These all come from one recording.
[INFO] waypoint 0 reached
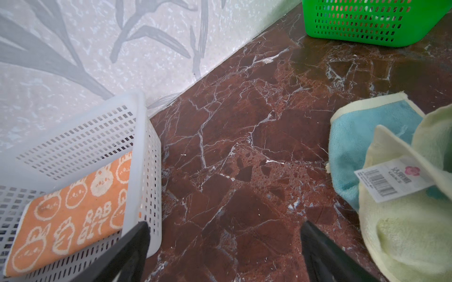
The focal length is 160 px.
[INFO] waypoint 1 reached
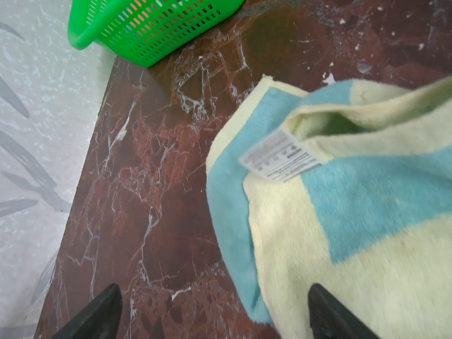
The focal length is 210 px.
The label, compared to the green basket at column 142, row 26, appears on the right side in the image.
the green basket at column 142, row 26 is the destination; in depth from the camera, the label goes farther
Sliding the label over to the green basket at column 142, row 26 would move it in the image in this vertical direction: up.
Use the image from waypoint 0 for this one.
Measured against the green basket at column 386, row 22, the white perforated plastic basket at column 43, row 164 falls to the left in the image.
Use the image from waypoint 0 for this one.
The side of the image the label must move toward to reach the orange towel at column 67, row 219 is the left.
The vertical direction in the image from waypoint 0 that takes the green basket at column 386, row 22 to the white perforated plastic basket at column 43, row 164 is down.
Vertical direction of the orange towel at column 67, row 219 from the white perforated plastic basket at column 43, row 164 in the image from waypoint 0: down
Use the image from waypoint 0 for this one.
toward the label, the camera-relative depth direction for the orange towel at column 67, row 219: closer
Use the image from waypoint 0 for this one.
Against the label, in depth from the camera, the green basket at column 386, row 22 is farther.
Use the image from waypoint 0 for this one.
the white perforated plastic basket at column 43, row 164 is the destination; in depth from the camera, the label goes farther
